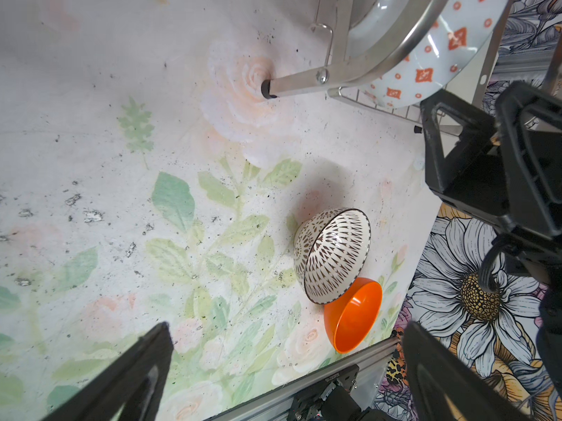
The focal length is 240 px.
How far is the black-and-white lattice bowl at pixel (332,255) beyond where the jaws currently end, along the gripper axis?
(A) 202 millimeters (B) 348 millimeters (C) 117 millimeters (D) 601 millimeters
(A)
How far do I shift left or right to line up with the black-and-white lattice bowl at pixel (332,255)?
(A) left by 65 millimeters (B) right by 65 millimeters
(B)
Quick one: is the plain orange bowl at pixel (353,316) leftward of the tool tip?
(A) Yes (B) No
(B)
Question for the scene: gripper goes 100 millimeters ahead in its facing direction — is the plain orange bowl at pixel (353,316) still beyond it?
(A) No (B) Yes
(B)
